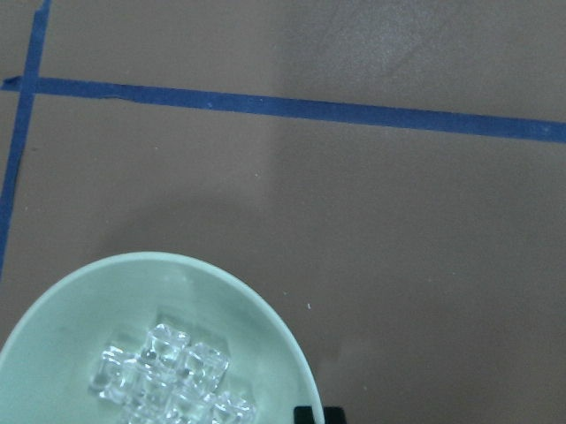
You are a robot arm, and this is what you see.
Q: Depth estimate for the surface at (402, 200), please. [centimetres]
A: 20.6cm
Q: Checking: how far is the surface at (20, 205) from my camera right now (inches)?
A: 9.3in
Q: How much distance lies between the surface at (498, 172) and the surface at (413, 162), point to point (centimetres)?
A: 4.1cm
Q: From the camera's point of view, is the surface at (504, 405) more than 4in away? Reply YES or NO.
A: YES
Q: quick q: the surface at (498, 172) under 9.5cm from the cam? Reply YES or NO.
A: NO
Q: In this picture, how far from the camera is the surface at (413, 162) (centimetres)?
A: 20.6cm
